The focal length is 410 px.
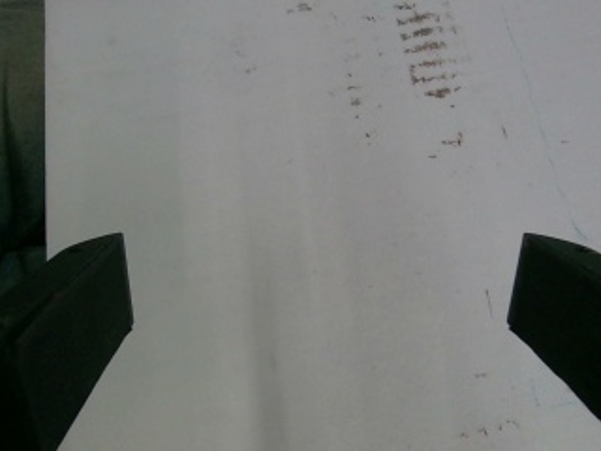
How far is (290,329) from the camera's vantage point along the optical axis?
0.217m

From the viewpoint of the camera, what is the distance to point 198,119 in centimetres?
23.8

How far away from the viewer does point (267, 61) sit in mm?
252

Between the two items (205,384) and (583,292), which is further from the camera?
(205,384)

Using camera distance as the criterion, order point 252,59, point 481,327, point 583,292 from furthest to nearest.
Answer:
point 252,59 → point 481,327 → point 583,292

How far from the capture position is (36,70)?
0.343 m

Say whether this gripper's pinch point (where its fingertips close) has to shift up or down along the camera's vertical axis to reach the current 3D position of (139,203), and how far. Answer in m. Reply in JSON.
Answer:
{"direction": "up", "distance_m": 0.020}

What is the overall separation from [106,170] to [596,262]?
0.733ft

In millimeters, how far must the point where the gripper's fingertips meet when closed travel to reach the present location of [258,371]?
122

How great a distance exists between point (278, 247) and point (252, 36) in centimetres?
13.5

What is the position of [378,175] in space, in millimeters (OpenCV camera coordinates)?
(46, -29, 243)

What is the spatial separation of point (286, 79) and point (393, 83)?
6.7cm

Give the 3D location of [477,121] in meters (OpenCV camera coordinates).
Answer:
(0.111, -0.065, 0.259)

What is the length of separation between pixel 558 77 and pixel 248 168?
21.3cm

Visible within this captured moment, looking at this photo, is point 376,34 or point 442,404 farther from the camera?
point 376,34

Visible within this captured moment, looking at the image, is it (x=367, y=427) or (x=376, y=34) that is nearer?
(x=367, y=427)

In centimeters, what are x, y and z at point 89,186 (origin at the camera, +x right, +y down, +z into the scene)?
(-11.8, -2.1, 22.1)

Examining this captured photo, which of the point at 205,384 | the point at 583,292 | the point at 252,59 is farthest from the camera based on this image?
the point at 252,59

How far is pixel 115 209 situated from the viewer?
220mm

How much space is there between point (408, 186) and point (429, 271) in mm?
51

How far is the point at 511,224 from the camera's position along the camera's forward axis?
0.807ft

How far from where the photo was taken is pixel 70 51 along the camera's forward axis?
23.8 centimetres

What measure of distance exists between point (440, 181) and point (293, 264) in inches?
3.99

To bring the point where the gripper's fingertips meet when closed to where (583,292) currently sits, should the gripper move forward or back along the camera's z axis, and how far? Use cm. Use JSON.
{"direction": "back", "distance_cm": 3.5}

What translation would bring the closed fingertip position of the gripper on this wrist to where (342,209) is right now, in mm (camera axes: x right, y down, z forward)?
(20, -18, 123)

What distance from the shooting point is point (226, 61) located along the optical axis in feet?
0.816

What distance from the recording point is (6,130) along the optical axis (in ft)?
1.122
